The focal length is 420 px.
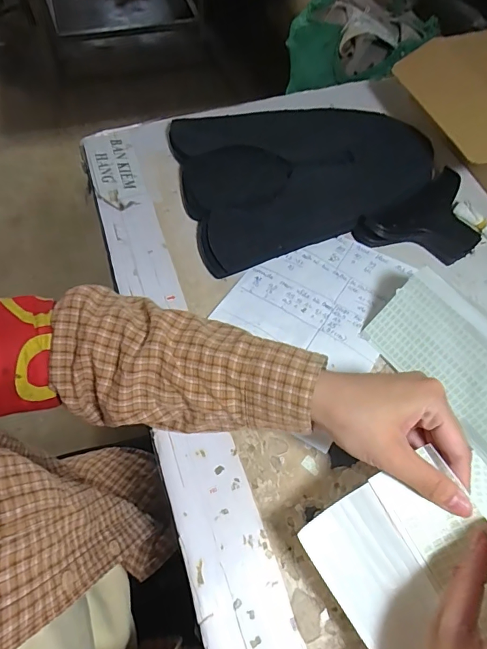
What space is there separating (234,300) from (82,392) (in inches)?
6.09

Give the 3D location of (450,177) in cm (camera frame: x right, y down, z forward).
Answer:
(22.9, -16.2, 46.2)

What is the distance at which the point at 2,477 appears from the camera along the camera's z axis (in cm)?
21.7

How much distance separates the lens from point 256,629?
0.275m

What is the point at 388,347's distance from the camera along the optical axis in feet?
1.200

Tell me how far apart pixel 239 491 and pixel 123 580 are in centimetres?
19.2

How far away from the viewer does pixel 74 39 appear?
206.8 centimetres

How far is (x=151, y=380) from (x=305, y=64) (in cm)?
111.9

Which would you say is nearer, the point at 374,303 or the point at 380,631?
the point at 380,631

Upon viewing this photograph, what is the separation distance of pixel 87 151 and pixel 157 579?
1.636 ft

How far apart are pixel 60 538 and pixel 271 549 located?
14.2 cm

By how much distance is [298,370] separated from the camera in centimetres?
26.9

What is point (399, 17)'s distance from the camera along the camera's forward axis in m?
1.008

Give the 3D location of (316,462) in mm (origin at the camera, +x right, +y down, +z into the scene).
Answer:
(57, 109, 328)

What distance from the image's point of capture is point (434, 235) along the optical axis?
0.423 metres

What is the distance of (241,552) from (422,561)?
11.9 centimetres

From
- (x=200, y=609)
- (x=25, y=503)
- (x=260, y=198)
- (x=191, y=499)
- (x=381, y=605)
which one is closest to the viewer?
(x=25, y=503)

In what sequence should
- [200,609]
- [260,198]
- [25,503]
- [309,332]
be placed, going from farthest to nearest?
[260,198] > [309,332] > [200,609] > [25,503]

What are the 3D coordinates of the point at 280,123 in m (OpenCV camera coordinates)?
(0.043, -0.235, 0.489)

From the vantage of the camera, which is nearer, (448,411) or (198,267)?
(448,411)

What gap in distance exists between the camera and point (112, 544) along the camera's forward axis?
322 millimetres

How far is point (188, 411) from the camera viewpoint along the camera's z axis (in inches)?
12.44

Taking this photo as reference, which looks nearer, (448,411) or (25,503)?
(25,503)
